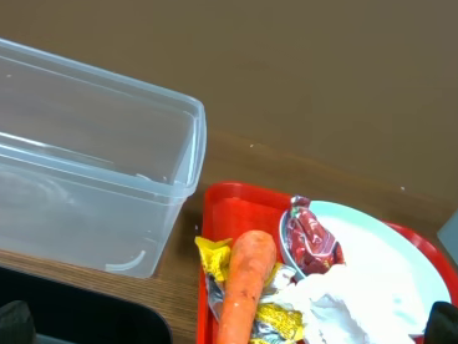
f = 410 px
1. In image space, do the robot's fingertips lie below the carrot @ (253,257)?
yes
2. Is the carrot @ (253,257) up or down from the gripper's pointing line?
down
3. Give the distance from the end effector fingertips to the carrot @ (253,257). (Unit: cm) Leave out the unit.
23.9
